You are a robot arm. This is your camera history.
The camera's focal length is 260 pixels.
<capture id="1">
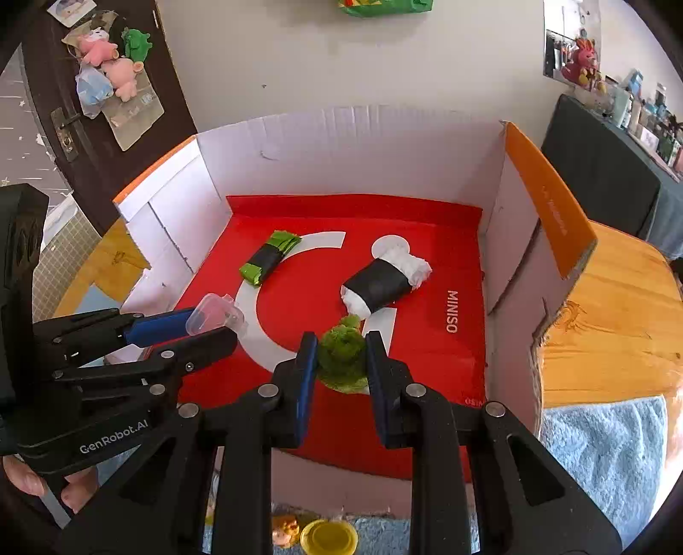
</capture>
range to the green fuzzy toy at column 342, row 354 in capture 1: 10.6 centimetres
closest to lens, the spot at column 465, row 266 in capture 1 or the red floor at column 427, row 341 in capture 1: the red floor at column 427, row 341 in capture 1
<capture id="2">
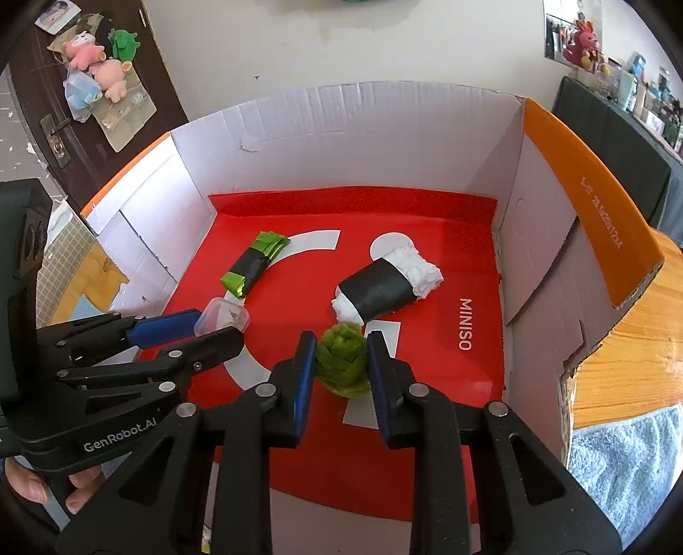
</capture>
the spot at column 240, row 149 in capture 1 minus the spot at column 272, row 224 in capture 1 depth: -4.3 centimetres
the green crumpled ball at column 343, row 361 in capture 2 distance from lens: 10.5 centimetres
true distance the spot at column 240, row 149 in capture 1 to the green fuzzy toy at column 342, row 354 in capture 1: 20.8 centimetres
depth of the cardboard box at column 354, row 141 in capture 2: 16.4 centimetres
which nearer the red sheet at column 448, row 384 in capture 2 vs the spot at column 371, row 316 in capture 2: the red sheet at column 448, row 384 in capture 2
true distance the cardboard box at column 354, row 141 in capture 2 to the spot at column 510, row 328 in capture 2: 15.7 centimetres
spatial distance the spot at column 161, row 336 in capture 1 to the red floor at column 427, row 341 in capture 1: 17.3 centimetres
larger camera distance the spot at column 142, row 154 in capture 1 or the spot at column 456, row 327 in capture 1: the spot at column 142, row 154 in capture 1
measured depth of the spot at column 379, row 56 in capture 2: 74.7 centimetres
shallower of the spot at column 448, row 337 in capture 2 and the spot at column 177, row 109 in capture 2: the spot at column 448, row 337 in capture 2
